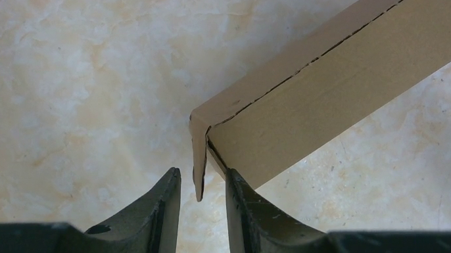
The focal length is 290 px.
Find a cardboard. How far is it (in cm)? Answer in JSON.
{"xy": [403, 31], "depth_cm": 17.9}
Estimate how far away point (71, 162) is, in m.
0.357
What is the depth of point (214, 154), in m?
0.178
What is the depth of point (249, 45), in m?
0.368
